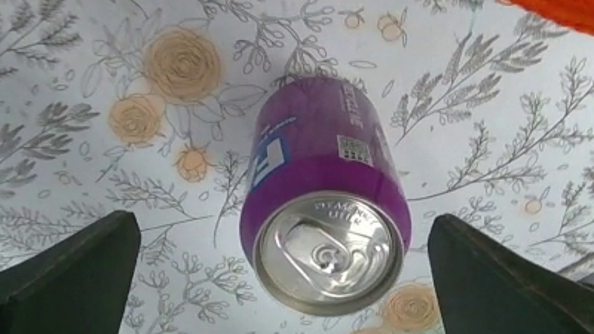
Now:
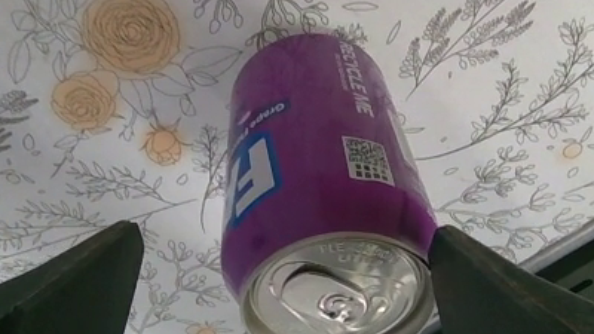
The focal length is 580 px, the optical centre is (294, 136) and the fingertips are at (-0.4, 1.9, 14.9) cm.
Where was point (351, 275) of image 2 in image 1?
[337, 230]
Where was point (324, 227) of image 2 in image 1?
[318, 186]
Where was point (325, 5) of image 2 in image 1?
[336, 60]
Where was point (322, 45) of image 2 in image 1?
[330, 85]
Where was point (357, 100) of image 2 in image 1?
[351, 117]
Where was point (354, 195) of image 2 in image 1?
[342, 166]
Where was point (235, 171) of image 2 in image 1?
[253, 161]
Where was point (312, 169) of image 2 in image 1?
[312, 151]
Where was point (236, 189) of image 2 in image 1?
[255, 171]
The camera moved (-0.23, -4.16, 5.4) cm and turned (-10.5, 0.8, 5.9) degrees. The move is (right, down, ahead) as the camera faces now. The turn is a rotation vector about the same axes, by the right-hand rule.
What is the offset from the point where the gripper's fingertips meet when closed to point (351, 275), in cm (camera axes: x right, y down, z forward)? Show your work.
In image 1: (337, 230)
Lens distortion: small
With the camera's turn undone = (337, 230) rotated by (10.5, -0.8, -5.9) degrees = (332, 119)
Disparity in y = 119 - 275 = -156 px
Pixels from centre = 119 - 136 = -17 px
Depth = (focal length * move down - pixels from centre * move ahead) / disparity = (580 * (-4.16) - (-17) * 5.4) / (-156) = (-2412.8 - (-91.8)) / (-156) = -2321 / (-156) = 14.9 cm
Right of the camera = (x - centre x) * depth / focal length = (351 - 294) * 14.9 / 580 = 1.5 cm
Down from the camera = (y - centre y) * depth / focal length = (275 - 136) * 14.9 / 580 = 3.6 cm
Offset = (right, down, depth) - fingertips = (1.5, 3.6, 14.9) - (-0.4, 1.9, 14.9) = (1.9, 1.7, 0.0) cm
Would closing now pinch that exact spot? maybe
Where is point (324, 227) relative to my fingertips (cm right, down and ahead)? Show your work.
In image 1: (318, 186)
Lens distortion: small
With the camera's turn undone = (318, 186) rotated by (10.5, -0.8, -5.9) degrees = (309, 77)
Disparity in y = 77 - 227 = -150 px
Pixels from centre = 77 - 136 = -59 px
Depth = (focal length * move down - pixels from centre * move ahead) / disparity = (580 * (-4.16) - (-59) * 5.4) / (-150) = (-2412.8 - (-318.6)) / (-150) = -2094.2 / (-150) = 14.0 cm
Right of the camera = (x - centre x) * depth / focal length = (324 - 294) * 14.0 / 580 = 0.7 cm
Down from the camera = (y - centre y) * depth / focal length = (227 - 136) * 14.0 / 580 = 2.2 cm
Offset = (right, down, depth) - fingertips = (0.7, 2.2, 14.0) - (-0.4, 1.9, 14.9) = (1.1, 0.3, -0.9) cm
Would closing now pinch that exact spot? yes
